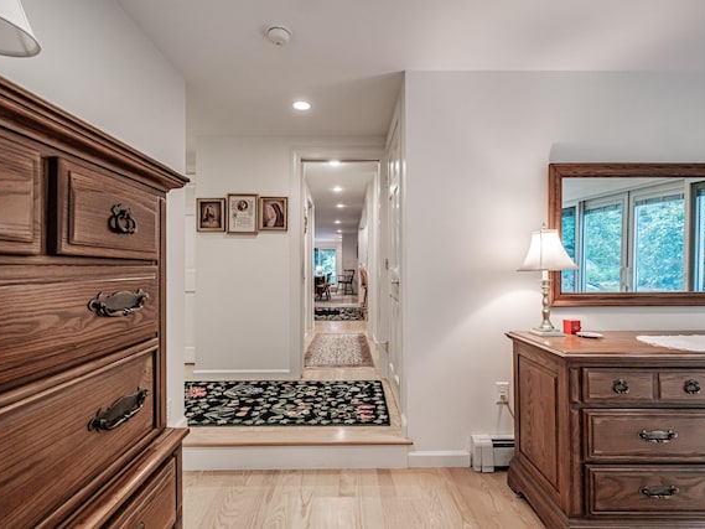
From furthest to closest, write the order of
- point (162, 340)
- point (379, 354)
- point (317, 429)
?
point (379, 354) → point (317, 429) → point (162, 340)

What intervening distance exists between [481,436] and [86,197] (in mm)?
2259

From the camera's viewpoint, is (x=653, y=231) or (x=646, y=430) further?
(x=653, y=231)

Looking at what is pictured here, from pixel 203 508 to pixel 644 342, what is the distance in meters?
2.23

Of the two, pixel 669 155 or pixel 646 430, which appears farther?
pixel 669 155

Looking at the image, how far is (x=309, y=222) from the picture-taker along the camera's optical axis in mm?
5916

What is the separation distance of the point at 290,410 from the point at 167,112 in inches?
81.4

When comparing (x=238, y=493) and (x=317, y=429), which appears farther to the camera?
(x=317, y=429)

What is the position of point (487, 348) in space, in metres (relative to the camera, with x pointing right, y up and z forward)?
(0.79, -0.49, 2.27)

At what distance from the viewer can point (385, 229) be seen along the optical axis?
142 inches

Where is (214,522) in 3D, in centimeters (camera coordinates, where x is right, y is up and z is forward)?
(-63, -118, 180)

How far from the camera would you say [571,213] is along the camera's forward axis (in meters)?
2.23

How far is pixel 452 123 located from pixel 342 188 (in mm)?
4069

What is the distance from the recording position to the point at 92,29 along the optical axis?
164 centimetres

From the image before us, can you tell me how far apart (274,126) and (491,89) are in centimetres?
176

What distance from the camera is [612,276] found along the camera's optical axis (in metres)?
2.23

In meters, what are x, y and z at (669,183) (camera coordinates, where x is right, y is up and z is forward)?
(1.83, 0.47, 2.22)

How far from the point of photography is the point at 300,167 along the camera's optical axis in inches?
141

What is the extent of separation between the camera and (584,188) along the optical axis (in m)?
2.24

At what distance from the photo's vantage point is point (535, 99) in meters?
2.28

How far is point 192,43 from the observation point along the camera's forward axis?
206cm

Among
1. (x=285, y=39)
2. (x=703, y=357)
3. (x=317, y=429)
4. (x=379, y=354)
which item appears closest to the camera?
(x=703, y=357)

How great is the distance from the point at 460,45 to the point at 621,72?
3.42ft
